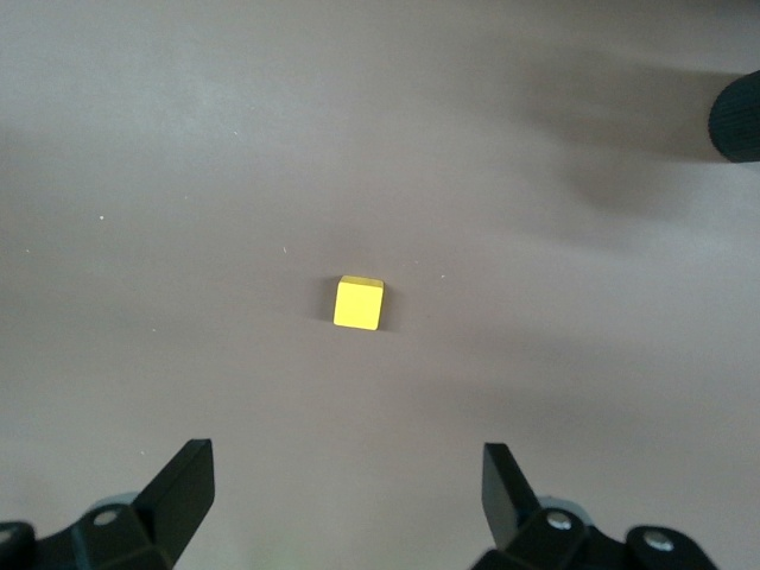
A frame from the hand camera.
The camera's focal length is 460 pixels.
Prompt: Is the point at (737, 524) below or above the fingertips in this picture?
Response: Below.

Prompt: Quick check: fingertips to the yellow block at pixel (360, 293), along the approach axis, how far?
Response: 13.7 inches.

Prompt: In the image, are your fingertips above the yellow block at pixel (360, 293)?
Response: No.

